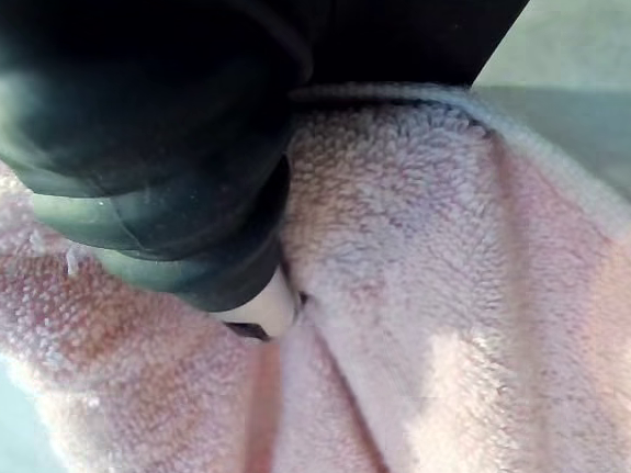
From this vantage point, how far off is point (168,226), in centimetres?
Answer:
5.4 centimetres
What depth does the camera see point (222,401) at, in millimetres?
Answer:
91 millimetres
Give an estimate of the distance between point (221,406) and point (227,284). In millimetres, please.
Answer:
48 millimetres
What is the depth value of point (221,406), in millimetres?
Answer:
91 millimetres
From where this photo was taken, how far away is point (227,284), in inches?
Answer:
2.5 inches
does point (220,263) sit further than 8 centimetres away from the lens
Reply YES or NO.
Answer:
NO
